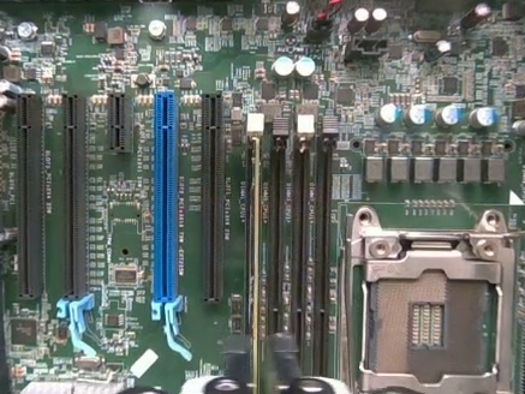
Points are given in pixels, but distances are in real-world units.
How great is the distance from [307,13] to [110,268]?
0.144 meters

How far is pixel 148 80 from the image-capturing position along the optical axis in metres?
0.206

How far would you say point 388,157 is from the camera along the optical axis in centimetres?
21.0

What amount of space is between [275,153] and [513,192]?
4.21 inches

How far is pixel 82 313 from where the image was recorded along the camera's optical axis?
0.202 meters

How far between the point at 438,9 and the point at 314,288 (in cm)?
13.2

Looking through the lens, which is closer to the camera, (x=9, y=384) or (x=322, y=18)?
(x=322, y=18)

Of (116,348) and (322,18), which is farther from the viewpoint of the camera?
(116,348)

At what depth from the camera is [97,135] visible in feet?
0.682

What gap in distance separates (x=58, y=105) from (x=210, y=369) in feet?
0.452

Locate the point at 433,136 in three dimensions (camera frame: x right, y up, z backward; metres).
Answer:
(0.075, 0.027, -0.213)

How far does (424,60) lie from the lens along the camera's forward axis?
0.694 ft

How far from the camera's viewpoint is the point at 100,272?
0.211 metres

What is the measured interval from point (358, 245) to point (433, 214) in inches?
1.42

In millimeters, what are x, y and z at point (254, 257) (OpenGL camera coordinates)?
(-4, -27, -209)

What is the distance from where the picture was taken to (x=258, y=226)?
209mm

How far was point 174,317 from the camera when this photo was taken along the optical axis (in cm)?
20.4

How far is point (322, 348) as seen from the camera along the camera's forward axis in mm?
213

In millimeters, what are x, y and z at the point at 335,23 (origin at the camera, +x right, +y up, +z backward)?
(32, 76, -209)

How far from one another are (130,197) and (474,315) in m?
0.162
